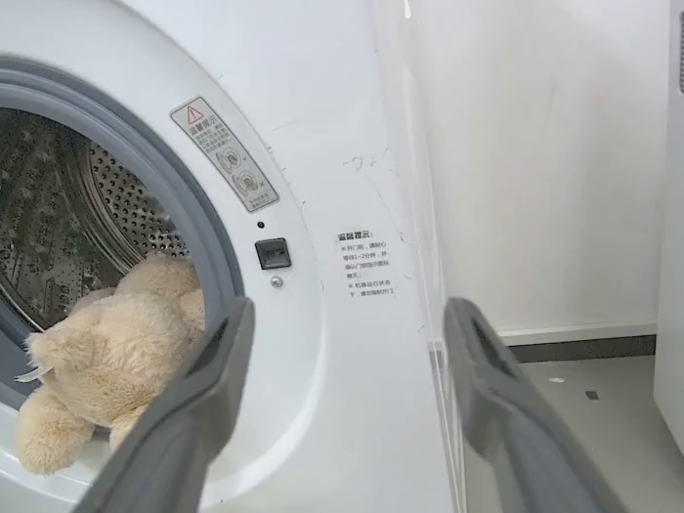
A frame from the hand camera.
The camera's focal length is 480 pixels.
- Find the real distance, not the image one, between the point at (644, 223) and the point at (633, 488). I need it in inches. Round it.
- 16 inches
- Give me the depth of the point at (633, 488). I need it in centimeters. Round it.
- 62 centimeters
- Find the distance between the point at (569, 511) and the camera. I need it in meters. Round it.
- 0.06 meters
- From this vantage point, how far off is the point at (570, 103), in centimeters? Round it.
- 70 centimeters
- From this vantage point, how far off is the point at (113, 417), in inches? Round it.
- 16 inches
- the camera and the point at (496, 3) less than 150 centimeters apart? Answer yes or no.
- yes
